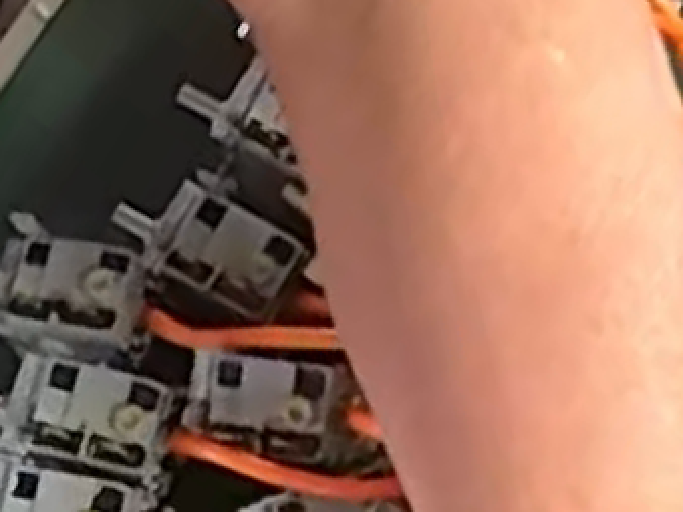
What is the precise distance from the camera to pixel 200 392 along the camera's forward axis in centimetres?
35.1

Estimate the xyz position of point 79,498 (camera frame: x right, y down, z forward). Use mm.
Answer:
(-61, 56, 332)

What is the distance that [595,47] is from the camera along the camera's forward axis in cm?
24.0

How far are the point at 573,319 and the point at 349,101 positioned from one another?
5.6 cm

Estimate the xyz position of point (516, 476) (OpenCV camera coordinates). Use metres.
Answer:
(0.030, 0.038, 0.251)

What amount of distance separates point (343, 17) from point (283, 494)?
126 mm

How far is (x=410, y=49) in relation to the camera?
244 mm

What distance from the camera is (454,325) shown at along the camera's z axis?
252mm

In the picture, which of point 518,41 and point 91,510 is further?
point 91,510

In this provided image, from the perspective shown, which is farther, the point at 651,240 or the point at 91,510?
the point at 91,510

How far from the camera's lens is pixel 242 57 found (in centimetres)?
39.0

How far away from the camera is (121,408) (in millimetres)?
340

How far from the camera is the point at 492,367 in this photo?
249 millimetres

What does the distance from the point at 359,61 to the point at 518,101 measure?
3.0cm

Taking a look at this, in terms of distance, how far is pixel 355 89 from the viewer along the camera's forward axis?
10.13 inches

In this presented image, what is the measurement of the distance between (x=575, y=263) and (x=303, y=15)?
65mm

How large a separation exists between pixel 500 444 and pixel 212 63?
17.8 centimetres

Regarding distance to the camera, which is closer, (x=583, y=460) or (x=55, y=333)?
(x=583, y=460)

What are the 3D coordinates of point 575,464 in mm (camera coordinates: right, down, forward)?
(40, 36, 248)

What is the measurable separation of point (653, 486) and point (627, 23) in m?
0.078

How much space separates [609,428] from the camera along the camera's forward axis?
246 millimetres
